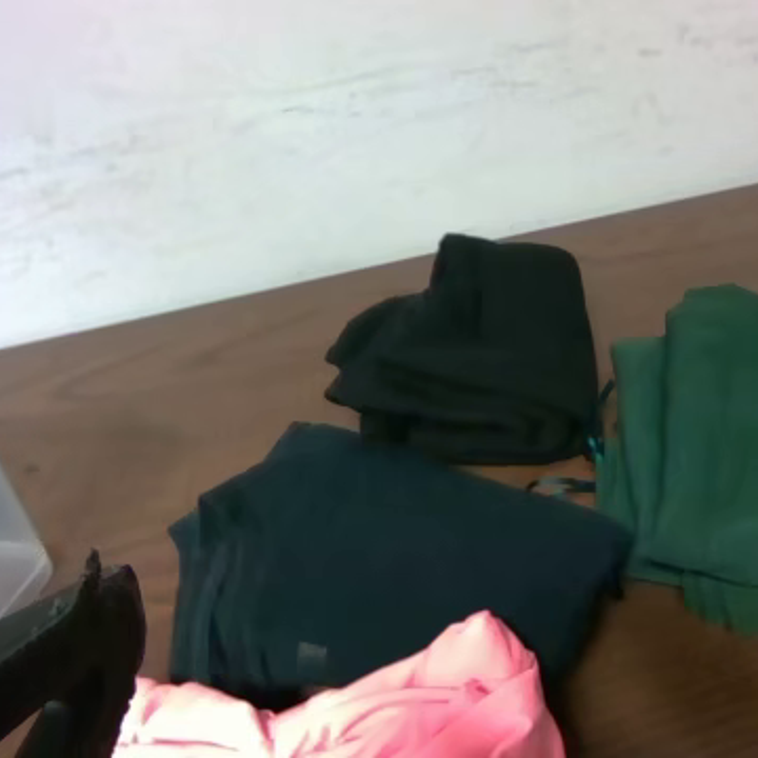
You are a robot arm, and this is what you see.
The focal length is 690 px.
### Is the pink garment at 447,704 positioned nearer to the camera than the black garment at 466,356, or farther away from it? Answer with closer or farther.
closer

### vertically in the picture, does the black garment at 466,356 go down or up to reach the pink garment at 447,704?
down

